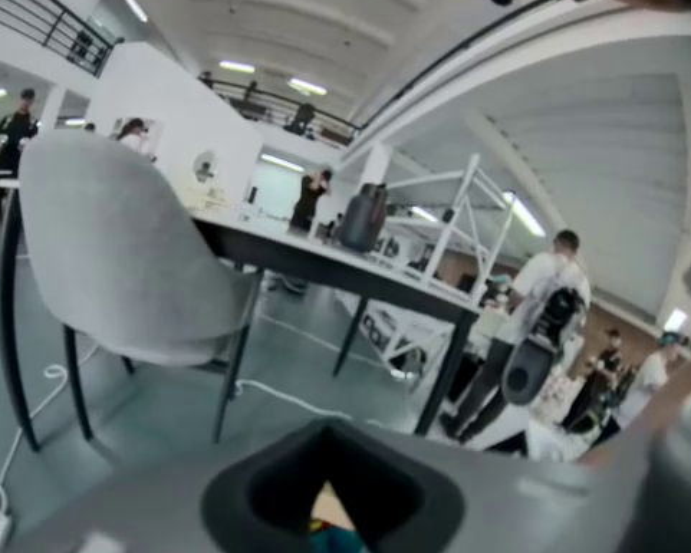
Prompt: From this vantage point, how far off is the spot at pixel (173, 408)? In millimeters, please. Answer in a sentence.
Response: In this image, the depth of the spot at pixel (173, 408) is roughly 540 mm.

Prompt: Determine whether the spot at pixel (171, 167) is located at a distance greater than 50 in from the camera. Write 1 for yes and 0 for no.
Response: 1

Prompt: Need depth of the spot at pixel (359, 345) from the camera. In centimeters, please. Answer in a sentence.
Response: The distance from the camera to the spot at pixel (359, 345) is 166.3 cm.

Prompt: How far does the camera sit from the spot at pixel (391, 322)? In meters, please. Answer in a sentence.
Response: The camera is separated from the spot at pixel (391, 322) by 2.116 m.

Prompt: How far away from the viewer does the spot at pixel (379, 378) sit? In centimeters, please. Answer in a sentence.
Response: In camera coordinates, the spot at pixel (379, 378) has a depth of 129.3 cm.

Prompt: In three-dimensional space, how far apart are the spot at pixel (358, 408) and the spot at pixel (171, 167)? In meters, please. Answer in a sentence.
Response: The straight-line distance between the spot at pixel (358, 408) and the spot at pixel (171, 167) is 4.469 m.

